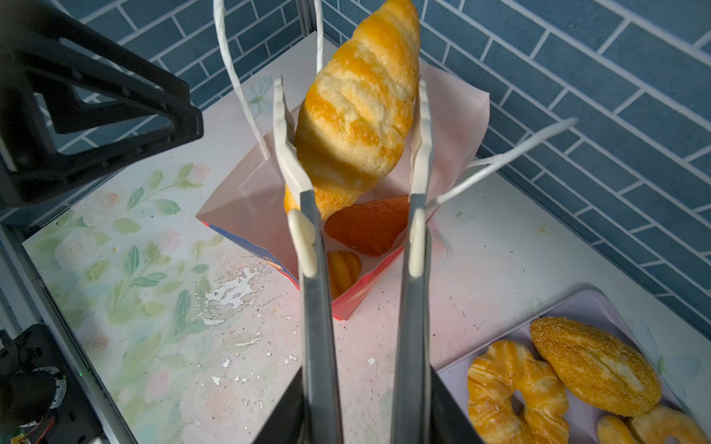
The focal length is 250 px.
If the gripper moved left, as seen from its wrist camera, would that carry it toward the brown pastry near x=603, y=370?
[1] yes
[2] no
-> 2
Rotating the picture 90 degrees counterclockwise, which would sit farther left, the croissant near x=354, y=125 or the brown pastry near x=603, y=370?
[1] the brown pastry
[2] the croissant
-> 2
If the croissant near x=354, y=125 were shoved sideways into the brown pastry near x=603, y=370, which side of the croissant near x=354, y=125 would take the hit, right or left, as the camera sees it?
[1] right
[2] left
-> 1
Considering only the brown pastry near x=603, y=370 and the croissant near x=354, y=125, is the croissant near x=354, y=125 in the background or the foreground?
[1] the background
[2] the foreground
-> 2
